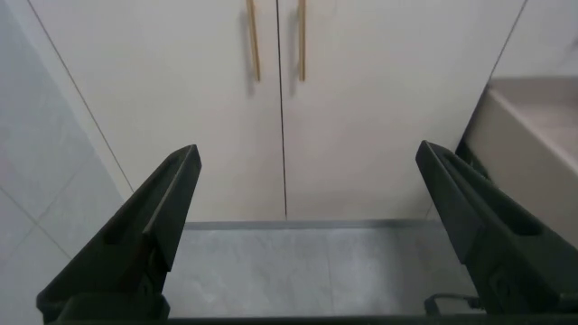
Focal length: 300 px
camera depth of the surface at <351, 60> (millimeters):
530
larger camera distance the surface at <423, 199> or the surface at <563, 36>:
surface at <423, 199>
the cabinet doors at <284, 107> depth from viewpoint (millimeters):
597
depth reading for the surface at <128, 106> (millimeters):
586
camera-to-surface at <214, 143> distance (millimeters):
656
the surface at <75, 14> distance to camera (millimeters):
468
the surface at <173, 78> camera distance (millimeters):
547
